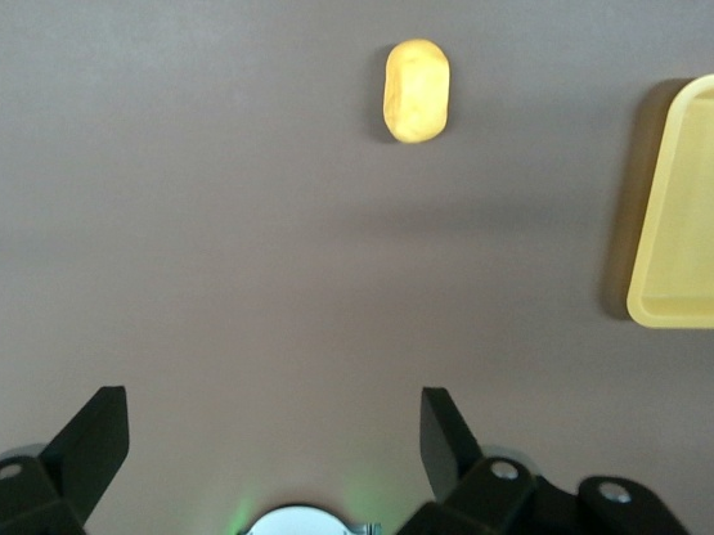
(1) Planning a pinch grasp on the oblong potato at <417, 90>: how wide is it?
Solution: around 5.9 centimeters
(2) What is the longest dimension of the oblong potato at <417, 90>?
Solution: around 9.2 centimeters
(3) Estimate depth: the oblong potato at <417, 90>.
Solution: around 44.0 centimeters
